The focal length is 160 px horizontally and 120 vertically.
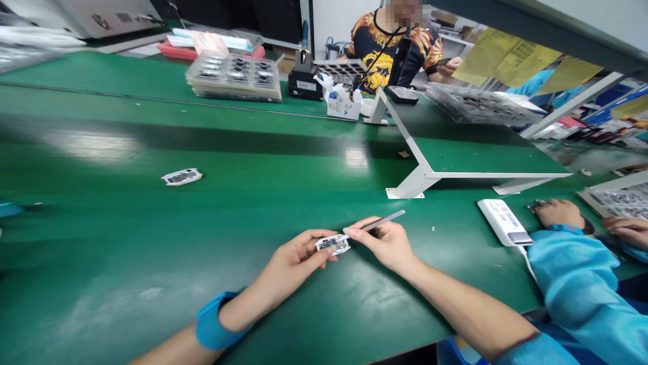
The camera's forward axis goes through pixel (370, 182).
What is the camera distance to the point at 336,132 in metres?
0.543

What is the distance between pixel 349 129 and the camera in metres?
0.578

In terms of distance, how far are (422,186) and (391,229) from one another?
0.135 meters

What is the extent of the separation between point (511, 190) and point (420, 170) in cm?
39.7

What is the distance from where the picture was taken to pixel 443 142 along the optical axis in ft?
1.171

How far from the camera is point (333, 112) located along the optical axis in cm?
56.4

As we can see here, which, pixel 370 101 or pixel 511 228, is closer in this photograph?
pixel 511 228

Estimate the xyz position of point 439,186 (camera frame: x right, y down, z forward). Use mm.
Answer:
(194, 15, 452)

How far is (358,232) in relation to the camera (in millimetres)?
242

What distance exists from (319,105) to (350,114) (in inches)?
5.86

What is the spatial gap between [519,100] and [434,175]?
0.857 metres

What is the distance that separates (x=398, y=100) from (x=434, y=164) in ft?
1.021

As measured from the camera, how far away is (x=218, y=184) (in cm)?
32.3

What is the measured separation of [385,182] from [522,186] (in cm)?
41.9

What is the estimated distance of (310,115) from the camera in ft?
1.839

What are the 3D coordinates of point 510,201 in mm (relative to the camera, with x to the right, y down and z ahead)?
(428, 75, 491)

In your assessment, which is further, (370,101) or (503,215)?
(370,101)

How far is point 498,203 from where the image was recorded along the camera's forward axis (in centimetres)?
42.2

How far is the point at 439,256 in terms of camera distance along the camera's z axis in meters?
0.317

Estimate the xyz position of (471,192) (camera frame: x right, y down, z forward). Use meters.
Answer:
(0.294, 0.040, 0.467)
